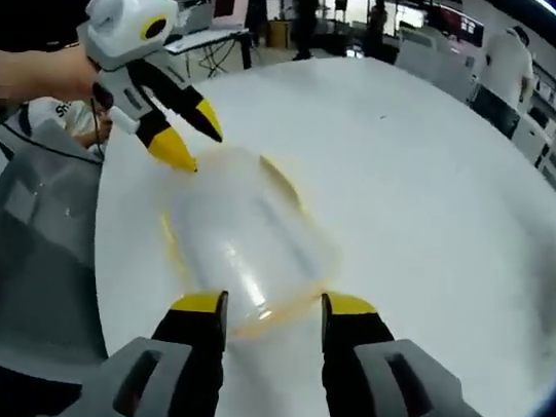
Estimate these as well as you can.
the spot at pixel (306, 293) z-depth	199 mm
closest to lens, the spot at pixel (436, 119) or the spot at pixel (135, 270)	The spot at pixel (135, 270)
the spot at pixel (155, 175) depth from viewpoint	308 mm
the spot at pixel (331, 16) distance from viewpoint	3151 mm
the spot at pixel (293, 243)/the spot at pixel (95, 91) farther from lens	The spot at pixel (293, 243)
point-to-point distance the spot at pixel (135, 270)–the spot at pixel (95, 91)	198 mm
